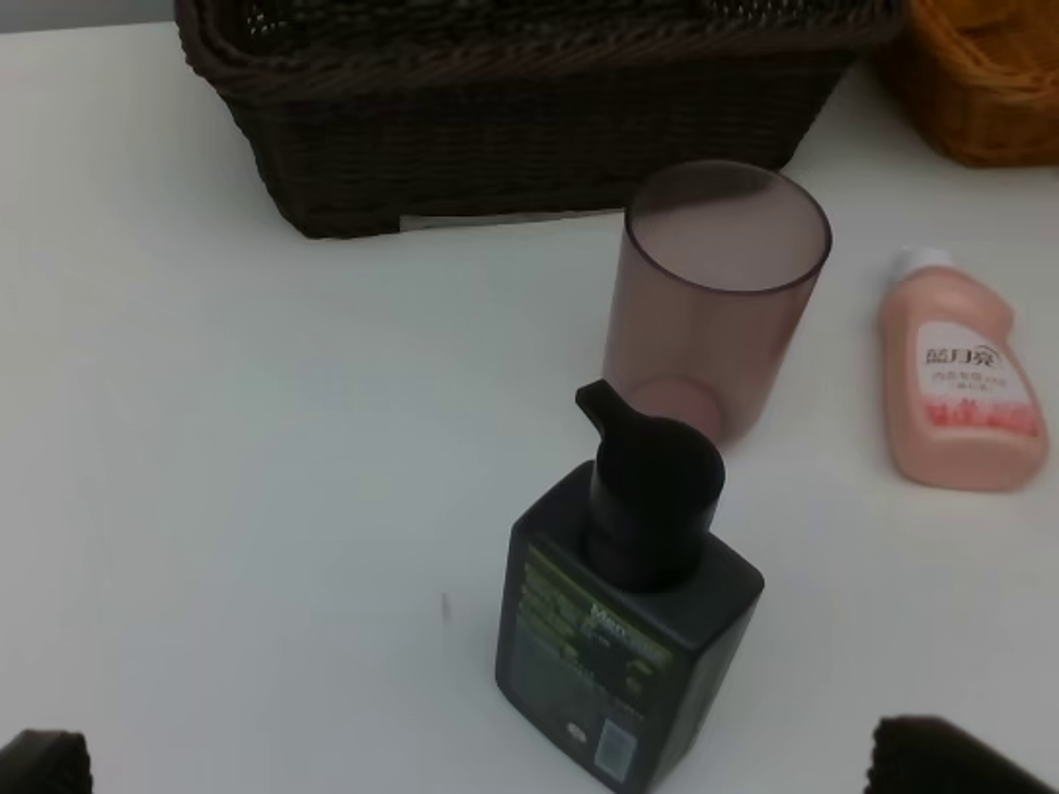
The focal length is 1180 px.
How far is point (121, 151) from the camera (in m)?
0.610
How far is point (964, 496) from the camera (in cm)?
48.5
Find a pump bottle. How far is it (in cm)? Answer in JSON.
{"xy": [621, 625], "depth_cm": 32.2}
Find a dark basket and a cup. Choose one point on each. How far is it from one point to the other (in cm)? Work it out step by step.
Dark basket: at (533, 118), depth ≈ 51.3 cm
Cup: at (718, 295), depth ≈ 40.6 cm
Difference across the image ≈ 10.6 cm
Depth difference = 51.3 − 40.6 = 10.7 cm
Total distance = √(difference across the image² + depth difference²) = √(10.6² + 10.7²) = 15.1 cm
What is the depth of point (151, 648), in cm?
43.2
